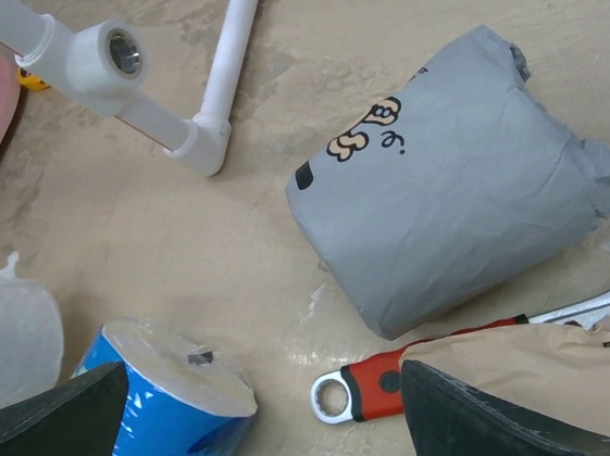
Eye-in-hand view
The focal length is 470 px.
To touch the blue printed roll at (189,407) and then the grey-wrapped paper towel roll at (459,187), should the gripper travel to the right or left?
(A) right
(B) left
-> A
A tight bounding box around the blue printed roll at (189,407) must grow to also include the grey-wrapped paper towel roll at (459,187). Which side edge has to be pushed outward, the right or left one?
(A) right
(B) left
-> A
